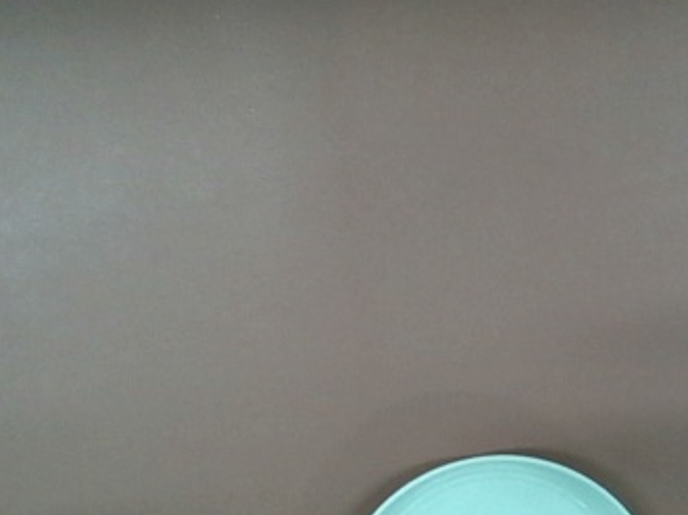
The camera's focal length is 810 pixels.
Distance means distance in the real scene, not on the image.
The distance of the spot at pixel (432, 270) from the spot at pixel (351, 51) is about 0.139 m.
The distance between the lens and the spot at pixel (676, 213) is 0.470 m.
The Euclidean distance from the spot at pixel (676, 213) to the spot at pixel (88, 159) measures 0.356 m.
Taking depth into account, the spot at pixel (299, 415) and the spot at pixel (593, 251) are 0.206 m apart.
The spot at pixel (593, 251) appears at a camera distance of 0.476 m.
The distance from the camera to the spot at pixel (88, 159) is 0.509 m.
